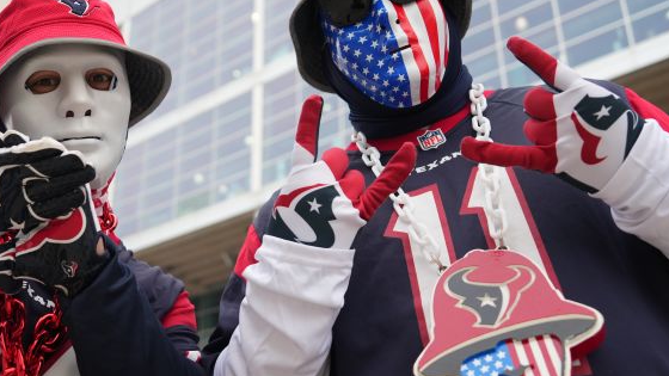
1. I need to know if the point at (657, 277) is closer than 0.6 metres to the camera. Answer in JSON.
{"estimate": false}
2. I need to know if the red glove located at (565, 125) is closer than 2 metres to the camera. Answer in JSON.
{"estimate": true}
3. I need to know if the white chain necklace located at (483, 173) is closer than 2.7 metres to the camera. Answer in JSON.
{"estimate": true}
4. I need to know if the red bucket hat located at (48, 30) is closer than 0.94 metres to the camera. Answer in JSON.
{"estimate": false}
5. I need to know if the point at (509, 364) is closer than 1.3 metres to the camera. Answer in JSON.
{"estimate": true}
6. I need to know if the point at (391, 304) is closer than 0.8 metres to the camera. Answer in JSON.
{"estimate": false}
